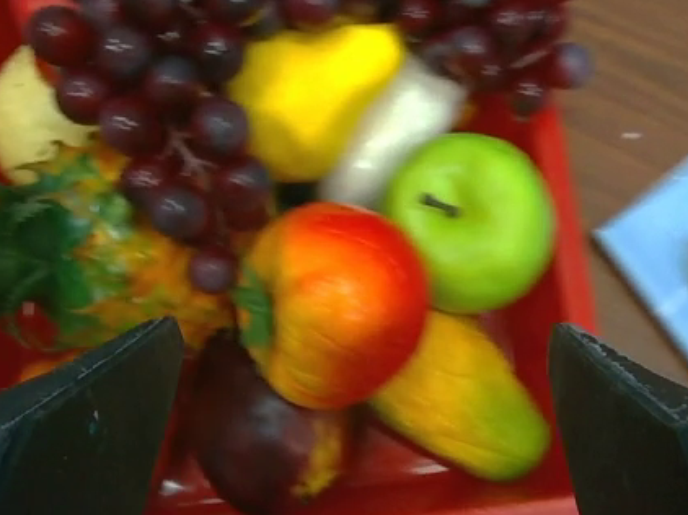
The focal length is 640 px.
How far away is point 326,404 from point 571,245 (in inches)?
5.07

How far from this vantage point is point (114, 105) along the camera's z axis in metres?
0.218

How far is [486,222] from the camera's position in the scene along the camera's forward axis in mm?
254

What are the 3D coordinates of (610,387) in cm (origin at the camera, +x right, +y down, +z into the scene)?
(4.5, 2.2, 10.5)

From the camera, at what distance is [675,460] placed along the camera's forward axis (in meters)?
0.081

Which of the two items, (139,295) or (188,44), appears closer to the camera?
(188,44)

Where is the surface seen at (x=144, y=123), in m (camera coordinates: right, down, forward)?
(-0.067, -0.046, 0.219)

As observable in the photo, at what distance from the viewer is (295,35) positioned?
26.6 centimetres

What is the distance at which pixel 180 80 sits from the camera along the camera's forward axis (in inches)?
8.53

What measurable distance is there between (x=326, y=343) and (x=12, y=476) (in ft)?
0.421

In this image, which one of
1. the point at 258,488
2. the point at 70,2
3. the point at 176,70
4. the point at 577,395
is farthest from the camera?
the point at 258,488

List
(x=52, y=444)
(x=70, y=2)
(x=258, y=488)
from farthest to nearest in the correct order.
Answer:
1. (x=258, y=488)
2. (x=70, y=2)
3. (x=52, y=444)

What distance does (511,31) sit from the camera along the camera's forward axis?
0.255 meters

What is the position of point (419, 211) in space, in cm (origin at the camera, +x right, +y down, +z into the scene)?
(3.1, -1.9, 25.8)

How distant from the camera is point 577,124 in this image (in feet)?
1.225

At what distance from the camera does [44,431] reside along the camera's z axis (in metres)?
0.095

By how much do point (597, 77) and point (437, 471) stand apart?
0.254 meters

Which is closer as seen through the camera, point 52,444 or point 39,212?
point 52,444

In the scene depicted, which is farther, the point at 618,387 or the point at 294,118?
the point at 294,118

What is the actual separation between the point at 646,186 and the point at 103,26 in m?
0.301

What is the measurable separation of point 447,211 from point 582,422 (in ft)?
0.471

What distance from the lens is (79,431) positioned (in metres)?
0.106
